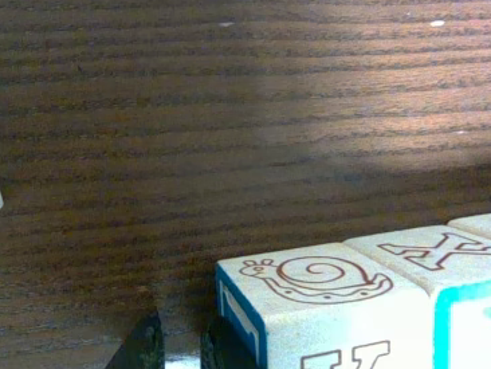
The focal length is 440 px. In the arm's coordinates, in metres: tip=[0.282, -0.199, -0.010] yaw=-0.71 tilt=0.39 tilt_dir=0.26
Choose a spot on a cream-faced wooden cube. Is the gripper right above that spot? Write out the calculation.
Cream-faced wooden cube: pixel (328, 315)
Spot straight below the gripper: (175, 331)
Error right in the picture ≈ 0.019 m
Error up in the picture ≈ 0.016 m
Picture right, in the arm's axes = (cos(yaw), sin(yaw)) = (cos(-0.71), sin(-0.71)) = (0.758, -0.652)
Picture up, in the arm's axes = (-sin(yaw), cos(yaw)) = (0.652, 0.758)
Move = error right × picture right + error up × picture up = 0.019 × (0.758, -0.652) + 0.016 × (0.652, 0.758) = (0.025, 0.000) m
New position = tip + move = (0.282, -0.199) + (0.025, 0.000) = (0.307, -0.199) m
Distance to move = √(0.025² + 0.000²) = 0.025 m
Lined up (within 0.02 m)? 0.025 ≥ 0.02, so no
